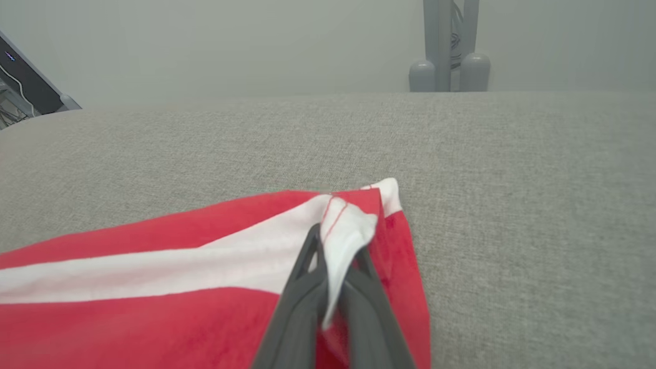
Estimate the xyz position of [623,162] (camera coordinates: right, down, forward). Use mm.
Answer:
(127, -10, 129)

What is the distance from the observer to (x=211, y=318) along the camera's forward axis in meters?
0.119

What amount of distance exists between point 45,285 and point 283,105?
0.181 metres

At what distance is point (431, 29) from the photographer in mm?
427

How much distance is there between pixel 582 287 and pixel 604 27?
418 millimetres

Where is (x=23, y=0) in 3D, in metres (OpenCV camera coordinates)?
(-0.629, -0.382, 0.626)

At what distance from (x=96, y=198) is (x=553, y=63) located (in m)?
0.526

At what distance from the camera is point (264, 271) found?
128 millimetres

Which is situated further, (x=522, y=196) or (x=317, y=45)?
(x=317, y=45)

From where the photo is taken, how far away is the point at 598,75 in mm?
397

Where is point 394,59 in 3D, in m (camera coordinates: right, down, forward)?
(0.100, -0.187, 0.473)

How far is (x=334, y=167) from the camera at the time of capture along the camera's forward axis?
0.169 metres

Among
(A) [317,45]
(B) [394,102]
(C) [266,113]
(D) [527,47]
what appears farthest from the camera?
(A) [317,45]

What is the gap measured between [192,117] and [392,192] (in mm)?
205

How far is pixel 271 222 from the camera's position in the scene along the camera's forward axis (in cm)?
14.2

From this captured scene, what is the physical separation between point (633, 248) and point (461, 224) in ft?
0.186

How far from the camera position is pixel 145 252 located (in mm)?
147

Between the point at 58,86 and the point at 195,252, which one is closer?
the point at 195,252

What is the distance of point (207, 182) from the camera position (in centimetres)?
18.8

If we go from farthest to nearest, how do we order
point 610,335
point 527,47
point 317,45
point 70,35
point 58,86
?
point 58,86, point 70,35, point 317,45, point 527,47, point 610,335

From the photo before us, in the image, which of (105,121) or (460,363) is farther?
(105,121)

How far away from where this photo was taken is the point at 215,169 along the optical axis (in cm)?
19.5

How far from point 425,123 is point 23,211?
293 millimetres
